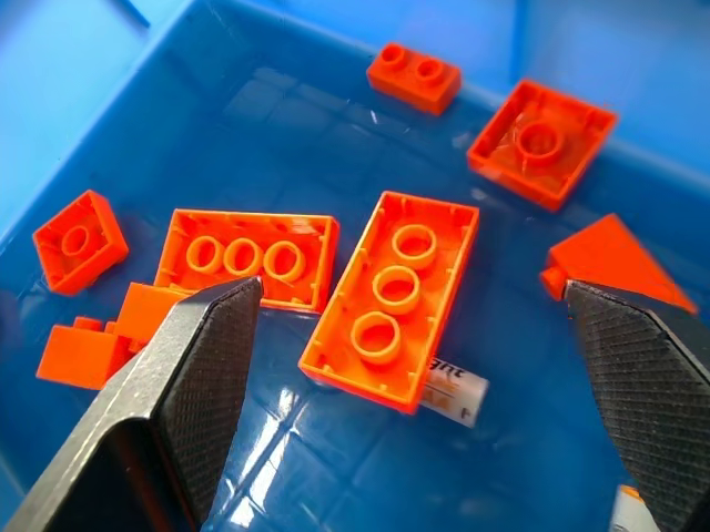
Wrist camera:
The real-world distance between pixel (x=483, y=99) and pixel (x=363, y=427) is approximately 4.7 inches.
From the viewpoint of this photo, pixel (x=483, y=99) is 6.2 inches away.
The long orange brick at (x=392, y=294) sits 5.3 inches from the camera.
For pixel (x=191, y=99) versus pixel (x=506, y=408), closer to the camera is pixel (x=506, y=408).
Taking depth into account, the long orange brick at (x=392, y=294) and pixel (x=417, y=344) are 0.7 inches apart.
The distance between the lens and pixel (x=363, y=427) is 5.1 inches.
